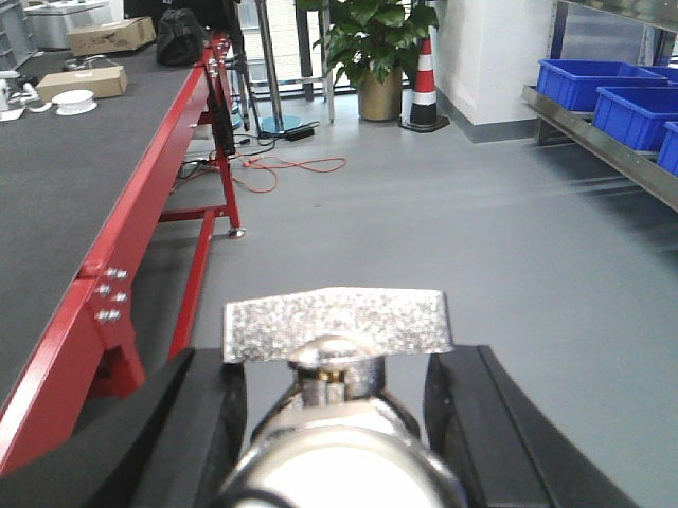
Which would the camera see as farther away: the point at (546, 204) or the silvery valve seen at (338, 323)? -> The more distant is the point at (546, 204).
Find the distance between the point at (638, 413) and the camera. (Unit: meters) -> That's 1.405 m.
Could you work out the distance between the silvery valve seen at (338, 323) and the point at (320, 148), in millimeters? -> The distance is about 3005 mm.
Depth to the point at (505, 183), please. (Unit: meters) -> It's 2.530 m away.
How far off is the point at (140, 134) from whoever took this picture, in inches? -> Around 49.8 in.
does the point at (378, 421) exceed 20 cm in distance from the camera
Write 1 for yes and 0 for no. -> 0
